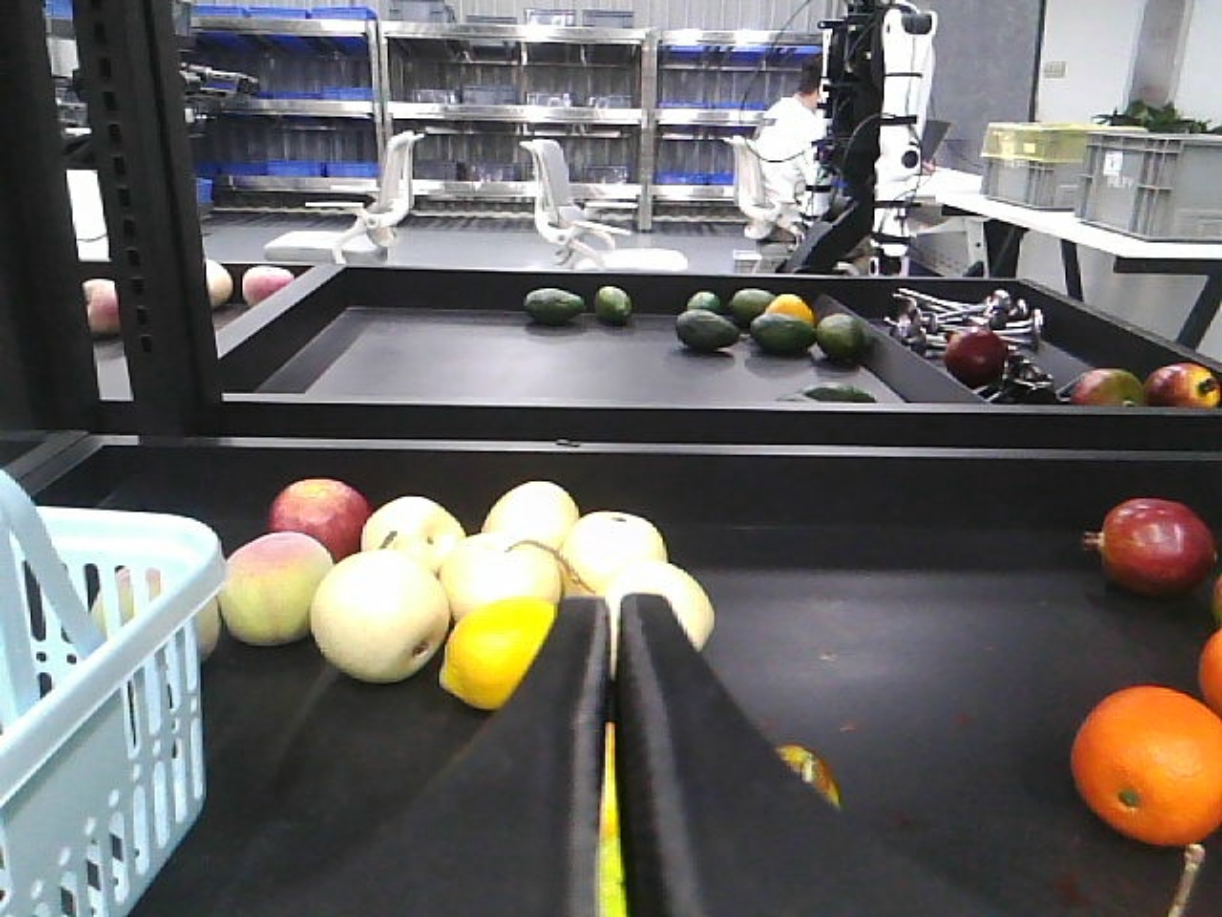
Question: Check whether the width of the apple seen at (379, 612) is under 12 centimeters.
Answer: yes

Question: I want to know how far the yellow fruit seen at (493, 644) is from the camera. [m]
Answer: Its depth is about 0.562 meters.

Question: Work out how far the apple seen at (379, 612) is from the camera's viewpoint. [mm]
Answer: Somewhere near 583 millimeters.

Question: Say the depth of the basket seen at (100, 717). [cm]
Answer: Maybe 38.4 centimeters.

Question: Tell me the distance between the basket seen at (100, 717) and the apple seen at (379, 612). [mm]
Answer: 209 millimeters or so.

